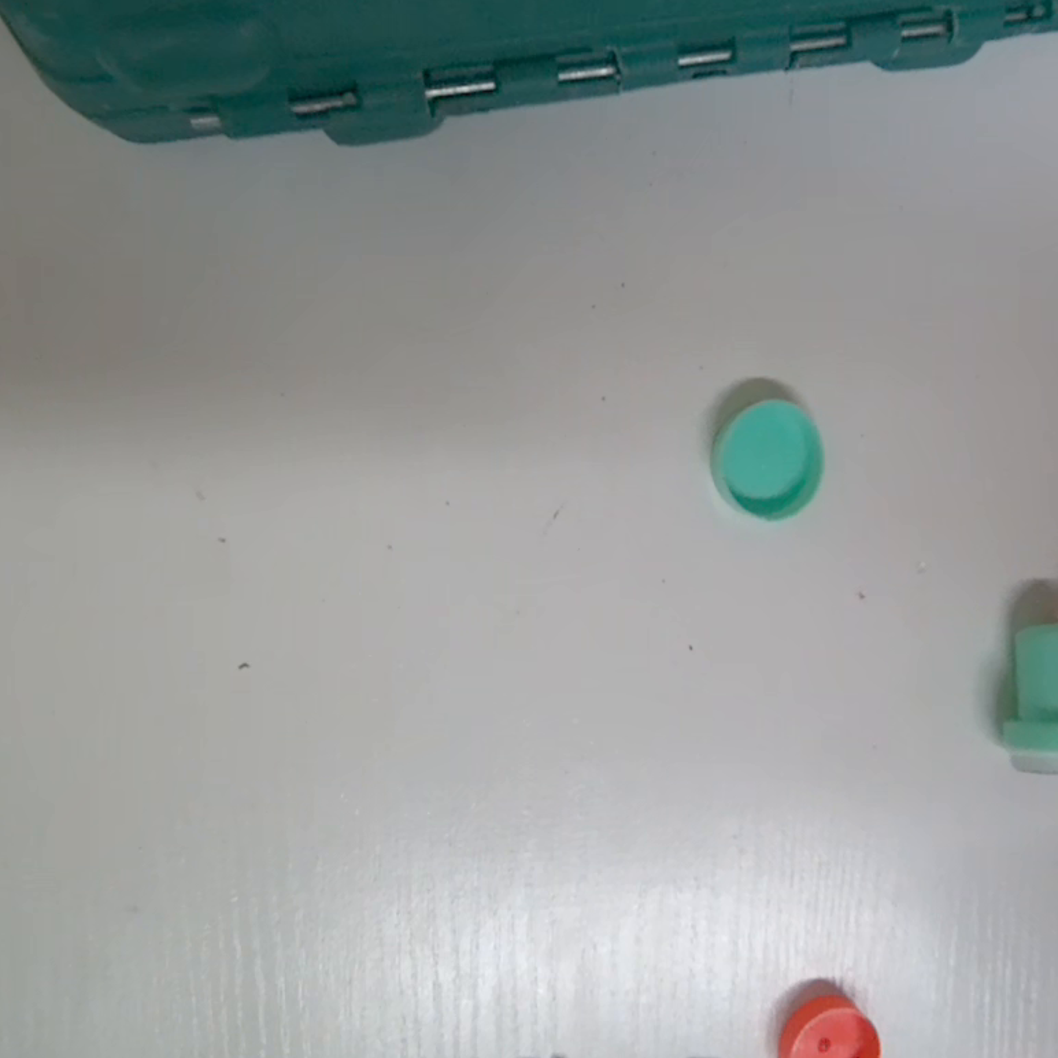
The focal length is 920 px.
### For someone behind the camera facing the same way, is the small green cap near x=766, y=443 on their right-hand side?
[A] yes
[B] no
[A] yes

### On which side should I place a label so it sits over the small green cap near x=766, y=443, right or left?
[A] right
[B] left
[A] right

